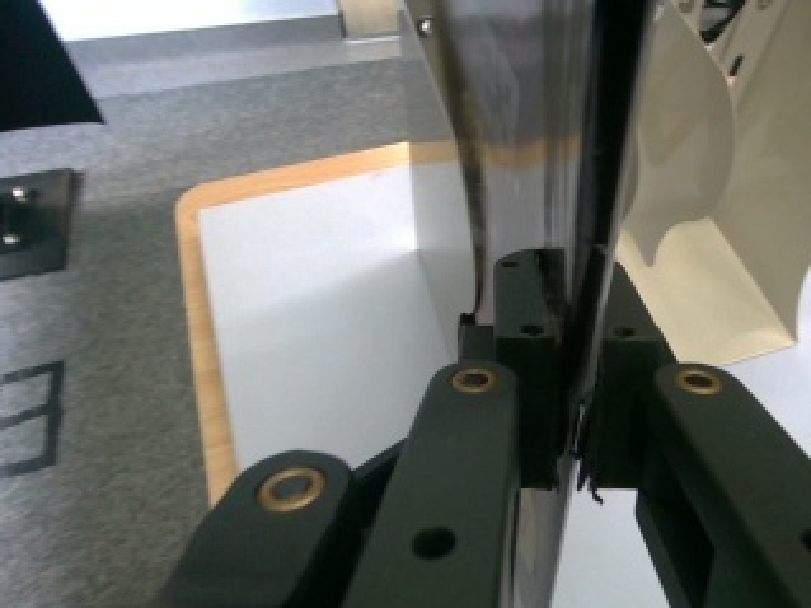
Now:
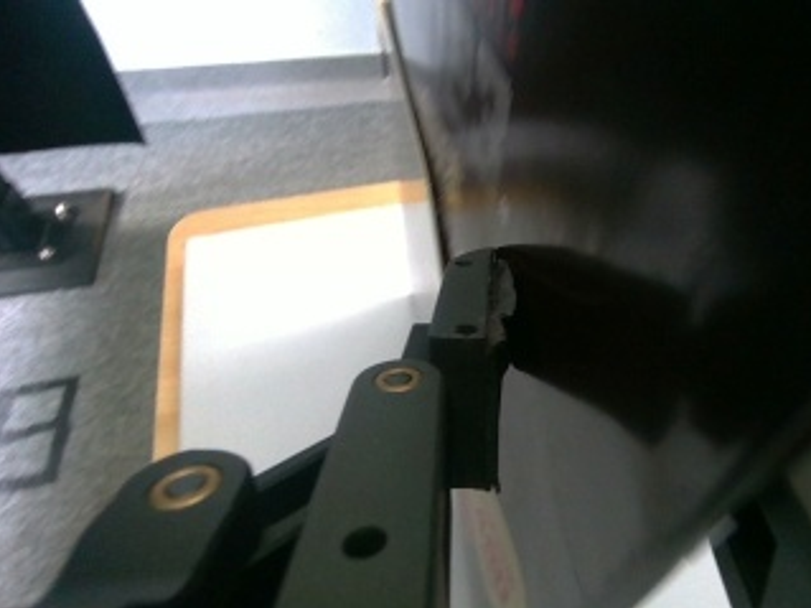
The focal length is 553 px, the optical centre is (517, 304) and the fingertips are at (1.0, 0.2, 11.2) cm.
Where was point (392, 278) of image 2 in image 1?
[395, 237]
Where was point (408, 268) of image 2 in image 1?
[413, 227]
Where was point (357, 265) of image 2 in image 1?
[362, 227]
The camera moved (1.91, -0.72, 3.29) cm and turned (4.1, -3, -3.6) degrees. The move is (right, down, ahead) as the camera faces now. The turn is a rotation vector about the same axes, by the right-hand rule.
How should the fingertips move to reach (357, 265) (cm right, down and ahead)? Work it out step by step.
Same point in image 1: (362, 227)
Lens distortion: small
Without the rotation = (362, 227) rotated by (-4.1, 3, 3.6) degrees = (398, 259)
Parallax in x = 398 - 357 = 41 px
Pixels from centre = 398 - 517 = -119 px
Depth = (focal length * move right - pixels from centre * move ahead) / parallax = (553 * 1.91 - (-119) * 3.29) / 41 = (1056.23 - (-391.51)) / 41 = 1447.74 / 41 = 35.3 cm
Right of the camera = (x - centre x) * depth / focal length = (357 - 517) * 35.3 / 553 = -10.2 cm
Down from the camera = (y - centre y) * depth / focal length = (265 - 304) * 35.3 / 553 = -2.5 cm
Offset = (right, down, depth) - fingertips = (-10.2, -2.5, 35.3) - (1.0, 0.2, 11.2) = (-11.2, -2.7, 24.1) cm
Is that point where the fingertips would close? no
